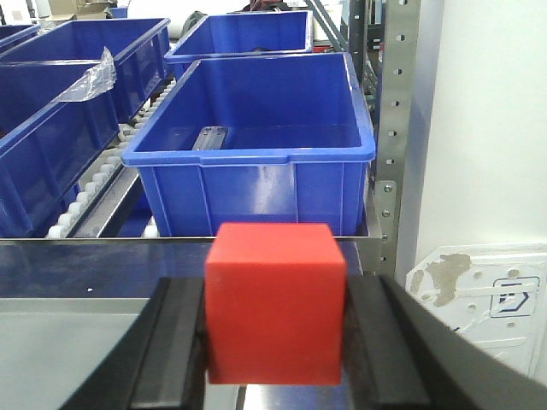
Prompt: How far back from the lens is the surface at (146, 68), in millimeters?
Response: 1178mm.

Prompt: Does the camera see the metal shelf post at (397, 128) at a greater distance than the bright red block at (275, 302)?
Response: Yes.

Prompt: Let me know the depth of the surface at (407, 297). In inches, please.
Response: 4.0in.

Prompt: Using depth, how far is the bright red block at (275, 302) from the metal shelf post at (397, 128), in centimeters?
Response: 64.8cm.

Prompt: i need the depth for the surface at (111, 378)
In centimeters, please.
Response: 7.6cm.

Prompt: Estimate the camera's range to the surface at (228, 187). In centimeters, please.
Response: 60.7cm.

